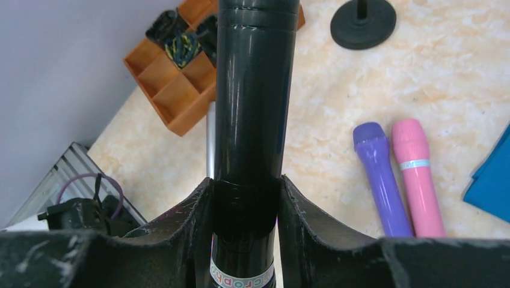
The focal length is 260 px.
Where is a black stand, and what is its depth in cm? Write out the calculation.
Pixel: (364, 20)
Opposite edges: (331, 24), (394, 24)
Apparent size = 394 − 331 = 63 px
Real size ≈ 10.9 cm
Distance from the camera = focal length × real size ÷ apparent size = 260 × 10.9 ÷ 63 = 45.0 cm
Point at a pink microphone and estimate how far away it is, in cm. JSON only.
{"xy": [409, 139], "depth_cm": 35.0}
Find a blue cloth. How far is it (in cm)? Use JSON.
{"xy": [488, 194], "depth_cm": 32.6}
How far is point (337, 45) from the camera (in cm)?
48.6
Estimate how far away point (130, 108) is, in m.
0.623
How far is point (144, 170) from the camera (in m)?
0.545
